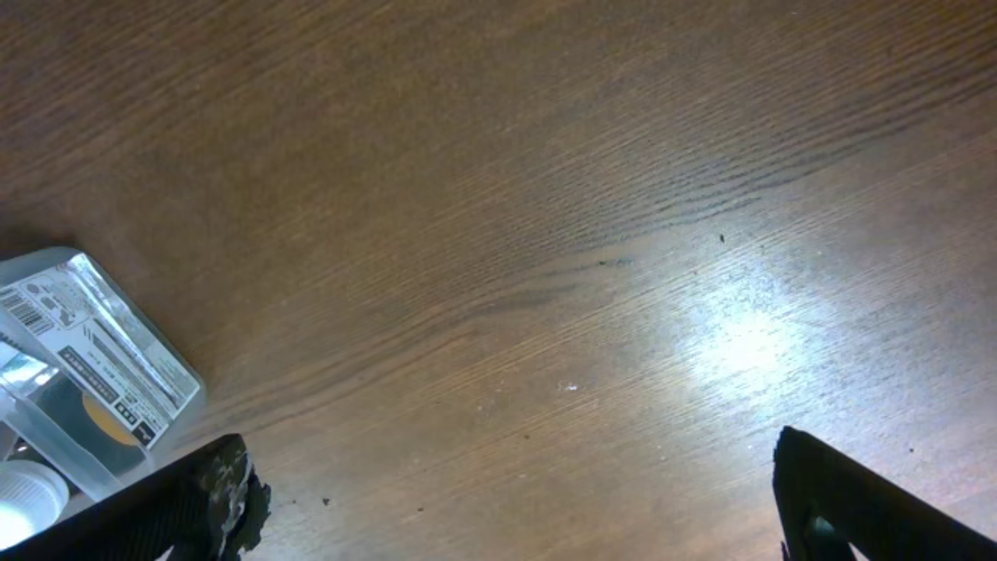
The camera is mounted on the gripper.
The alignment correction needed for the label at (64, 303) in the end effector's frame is 0.197m left and 0.034m down.
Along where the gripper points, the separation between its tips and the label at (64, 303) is 0.130m.
